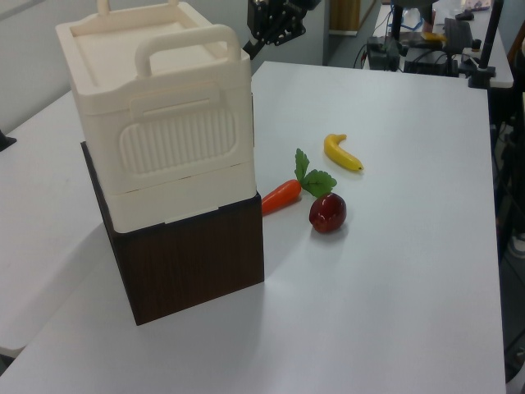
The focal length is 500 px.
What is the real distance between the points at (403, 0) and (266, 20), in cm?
23.5
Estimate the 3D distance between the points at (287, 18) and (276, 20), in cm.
2.3
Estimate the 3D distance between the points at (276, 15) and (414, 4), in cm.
21.8
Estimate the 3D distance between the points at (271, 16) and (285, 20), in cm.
3.0
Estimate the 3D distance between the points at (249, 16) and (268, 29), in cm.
3.7
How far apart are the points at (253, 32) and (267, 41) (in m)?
0.037
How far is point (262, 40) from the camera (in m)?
0.838
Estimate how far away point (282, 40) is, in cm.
85.8
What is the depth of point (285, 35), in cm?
85.3
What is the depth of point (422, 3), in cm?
69.0
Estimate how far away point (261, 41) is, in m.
0.838
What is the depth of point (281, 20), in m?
0.820
